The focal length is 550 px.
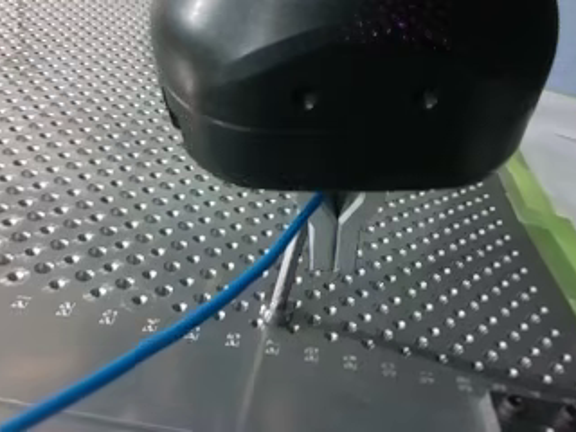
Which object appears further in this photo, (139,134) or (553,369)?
(139,134)

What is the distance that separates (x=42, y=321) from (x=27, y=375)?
3.1 cm

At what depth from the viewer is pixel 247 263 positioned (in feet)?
1.042

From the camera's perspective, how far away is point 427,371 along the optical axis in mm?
278

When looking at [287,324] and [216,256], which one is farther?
[216,256]

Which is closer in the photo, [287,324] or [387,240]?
[287,324]

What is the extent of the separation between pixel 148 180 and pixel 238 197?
0.060 metres

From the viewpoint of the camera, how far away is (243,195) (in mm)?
381

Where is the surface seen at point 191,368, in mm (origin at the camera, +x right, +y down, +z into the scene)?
(-44, 69, 247)

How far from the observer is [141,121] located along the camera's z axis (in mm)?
433

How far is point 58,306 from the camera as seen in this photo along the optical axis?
0.259m

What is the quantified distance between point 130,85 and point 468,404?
37.6cm

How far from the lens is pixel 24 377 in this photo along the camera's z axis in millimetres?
224

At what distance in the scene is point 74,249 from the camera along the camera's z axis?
29.5 cm

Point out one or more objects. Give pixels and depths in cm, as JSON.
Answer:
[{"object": "thin upright metal post", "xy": [287, 285], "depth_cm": 27.5}]

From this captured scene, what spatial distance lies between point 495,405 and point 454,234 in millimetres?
158

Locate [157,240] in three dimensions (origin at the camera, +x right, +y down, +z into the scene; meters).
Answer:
(-0.075, 0.014, 0.316)

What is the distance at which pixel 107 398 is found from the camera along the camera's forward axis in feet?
0.735
